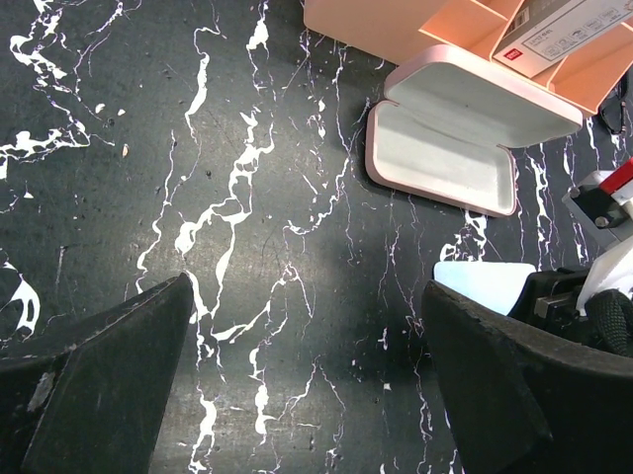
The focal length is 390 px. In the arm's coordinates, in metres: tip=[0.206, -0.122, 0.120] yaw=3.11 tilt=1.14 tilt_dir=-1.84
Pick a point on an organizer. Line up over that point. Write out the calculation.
Organizer: pixel (394, 30)
Going straight down, the gripper lands at: (229, 302)
Error right in the image ≈ 0.110 m
Error up in the image ≈ 0.215 m
Image right, in the arm's axes = (cos(yaw), sin(yaw)) = (cos(3.11), sin(3.11)) = (-1.000, 0.032)
Image up, in the arm's axes = (-sin(yaw), cos(yaw)) = (-0.032, -1.000)
Move = error right × image right + error up × image up = 0.110 × (-1.000, 0.032) + 0.215 × (-0.032, -1.000) = (-0.117, -0.211) m
Target = tip + move = (0.206, -0.122) + (-0.117, -0.211) = (0.089, -0.333) m
Distance to move = √((-0.117)² + (-0.211)²) = 0.241 m
Lined up already (within 0.02 m)? 0.241 ≥ 0.02, so no
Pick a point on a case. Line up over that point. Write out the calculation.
Case: pixel (447, 123)
Going straight down, the gripper lands at: (229, 302)
Error right in the image ≈ 0.177 m
Error up in the image ≈ 0.158 m
Image right, in the arm's axes = (cos(yaw), sin(yaw)) = (cos(3.11), sin(3.11)) = (-1.000, 0.032)
Image up, in the arm's axes = (-sin(yaw), cos(yaw)) = (-0.032, -1.000)
Move = error right × image right + error up × image up = 0.177 × (-1.000, 0.032) + 0.158 × (-0.032, -1.000) = (-0.182, -0.152) m
Target = tip + move = (0.206, -0.122) + (-0.182, -0.152) = (0.024, -0.274) m
Distance to move = √((-0.182)² + (-0.152)²) = 0.237 m
Lined up already (within 0.02 m)? 0.237 ≥ 0.02, so no
